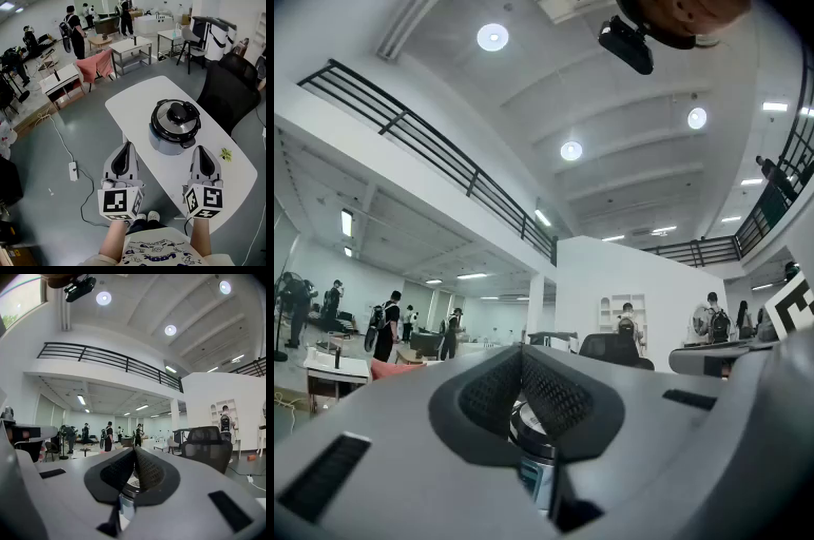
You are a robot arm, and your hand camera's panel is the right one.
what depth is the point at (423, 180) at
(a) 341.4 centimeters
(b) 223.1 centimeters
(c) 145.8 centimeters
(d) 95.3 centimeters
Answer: (c)
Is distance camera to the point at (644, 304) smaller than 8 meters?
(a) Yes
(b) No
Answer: (a)
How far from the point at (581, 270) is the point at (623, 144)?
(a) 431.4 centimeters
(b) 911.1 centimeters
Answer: (a)
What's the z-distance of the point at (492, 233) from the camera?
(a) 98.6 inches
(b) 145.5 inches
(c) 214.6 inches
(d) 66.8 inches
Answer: (a)
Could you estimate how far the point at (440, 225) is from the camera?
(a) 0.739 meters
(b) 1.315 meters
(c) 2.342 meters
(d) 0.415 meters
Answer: (c)
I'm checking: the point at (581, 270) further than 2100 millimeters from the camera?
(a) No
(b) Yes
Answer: (b)
